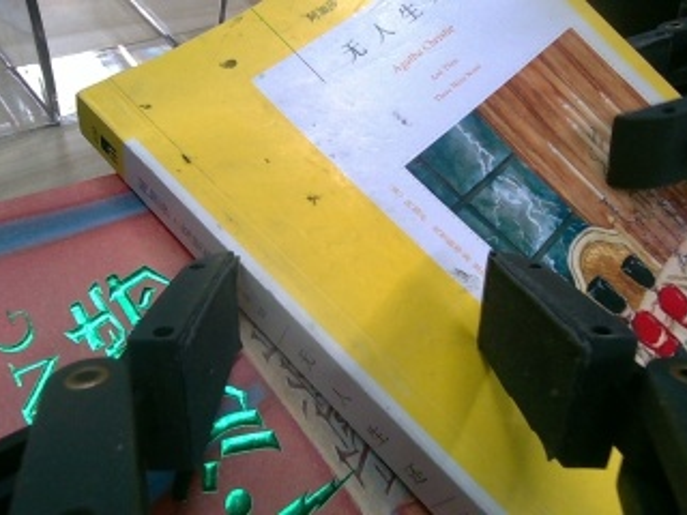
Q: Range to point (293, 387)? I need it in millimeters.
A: about 105 millimeters
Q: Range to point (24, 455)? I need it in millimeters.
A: about 47 millimeters
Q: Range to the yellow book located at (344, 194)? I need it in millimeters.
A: about 118 millimeters
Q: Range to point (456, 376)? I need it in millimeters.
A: about 94 millimeters
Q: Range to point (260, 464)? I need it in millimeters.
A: about 93 millimeters
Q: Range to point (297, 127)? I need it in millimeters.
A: about 123 millimeters
